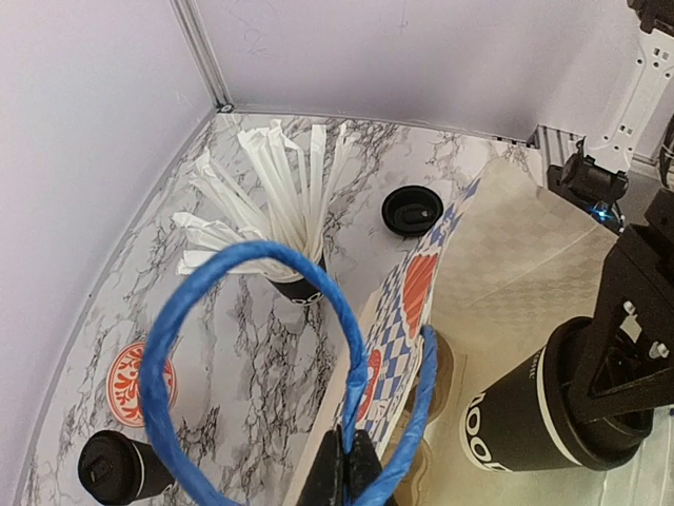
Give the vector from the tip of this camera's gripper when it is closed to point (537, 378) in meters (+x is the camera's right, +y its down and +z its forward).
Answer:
(0.098, 0.008, 0.064)

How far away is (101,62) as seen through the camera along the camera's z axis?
457 mm

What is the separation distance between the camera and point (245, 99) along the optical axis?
2.574 ft

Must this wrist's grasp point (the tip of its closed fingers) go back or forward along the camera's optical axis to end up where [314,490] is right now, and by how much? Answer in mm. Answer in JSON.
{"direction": "back", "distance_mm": 30}

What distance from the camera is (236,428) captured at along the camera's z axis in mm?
402

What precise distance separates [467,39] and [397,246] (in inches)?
15.16

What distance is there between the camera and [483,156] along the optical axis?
0.573 metres

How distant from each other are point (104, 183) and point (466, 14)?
699 millimetres

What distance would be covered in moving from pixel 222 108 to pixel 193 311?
53.4 cm

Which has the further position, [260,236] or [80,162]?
[80,162]

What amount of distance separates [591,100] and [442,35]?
30.4cm

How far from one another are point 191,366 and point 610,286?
484mm

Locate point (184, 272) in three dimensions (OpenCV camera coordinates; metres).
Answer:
(-0.136, 0.011, 0.284)

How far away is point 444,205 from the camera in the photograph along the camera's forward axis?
530mm

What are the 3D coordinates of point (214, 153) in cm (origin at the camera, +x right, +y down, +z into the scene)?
(-26.2, -21.7, 66.9)

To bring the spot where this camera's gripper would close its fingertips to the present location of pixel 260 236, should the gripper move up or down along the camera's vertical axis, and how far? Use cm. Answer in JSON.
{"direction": "up", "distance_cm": 7.8}

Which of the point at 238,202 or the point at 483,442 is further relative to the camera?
the point at 238,202

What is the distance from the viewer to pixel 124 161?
57.6 cm

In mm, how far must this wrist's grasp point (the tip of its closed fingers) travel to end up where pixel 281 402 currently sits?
353

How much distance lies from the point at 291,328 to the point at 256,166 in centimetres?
22.4

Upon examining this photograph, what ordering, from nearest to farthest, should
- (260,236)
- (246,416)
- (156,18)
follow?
(260,236) → (246,416) → (156,18)

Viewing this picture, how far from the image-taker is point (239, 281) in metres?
0.509

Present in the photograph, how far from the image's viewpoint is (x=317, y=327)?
18.07 inches

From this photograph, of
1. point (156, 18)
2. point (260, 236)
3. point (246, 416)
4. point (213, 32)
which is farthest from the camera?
point (213, 32)

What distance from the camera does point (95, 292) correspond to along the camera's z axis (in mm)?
537

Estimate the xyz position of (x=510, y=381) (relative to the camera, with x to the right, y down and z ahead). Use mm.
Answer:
(99, 72, 188)

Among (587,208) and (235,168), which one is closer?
(587,208)
